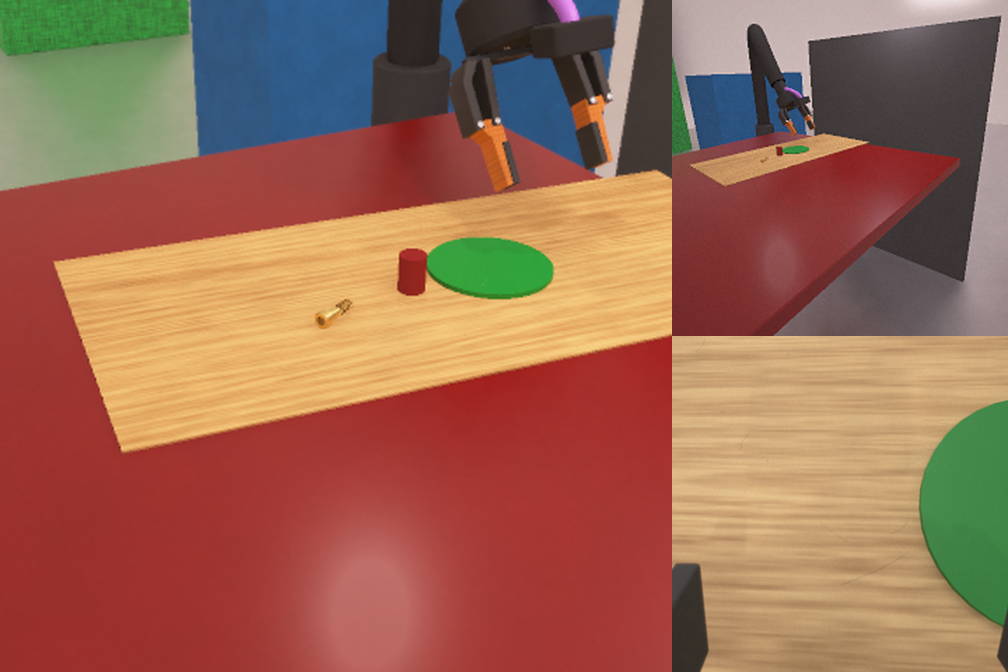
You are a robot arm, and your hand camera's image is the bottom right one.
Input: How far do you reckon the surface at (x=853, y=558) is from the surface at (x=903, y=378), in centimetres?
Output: 8.3 centimetres
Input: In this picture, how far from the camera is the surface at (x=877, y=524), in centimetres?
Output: 14.7 centimetres
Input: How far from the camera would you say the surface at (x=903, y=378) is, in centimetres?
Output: 16.5 centimetres
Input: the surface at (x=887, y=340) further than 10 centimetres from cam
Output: Yes
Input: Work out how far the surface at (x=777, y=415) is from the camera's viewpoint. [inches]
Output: 6.3 inches
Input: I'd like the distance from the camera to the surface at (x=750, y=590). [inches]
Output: 5.5 inches
